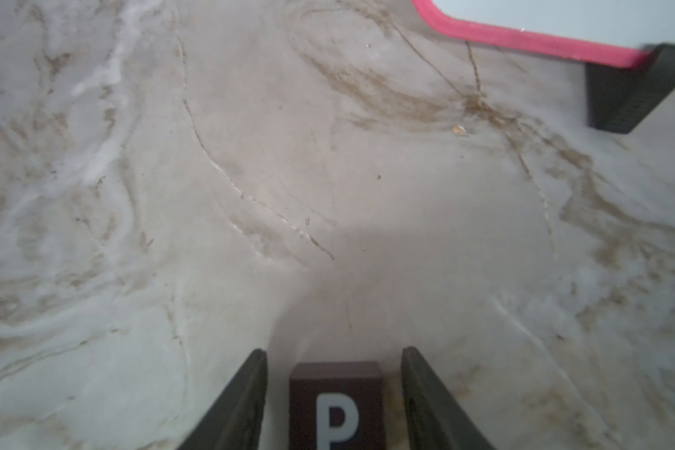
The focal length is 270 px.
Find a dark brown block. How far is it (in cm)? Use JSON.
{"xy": [334, 390], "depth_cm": 8.2}
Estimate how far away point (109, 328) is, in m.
0.106
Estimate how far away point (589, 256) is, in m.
0.105
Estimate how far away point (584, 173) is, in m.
0.113
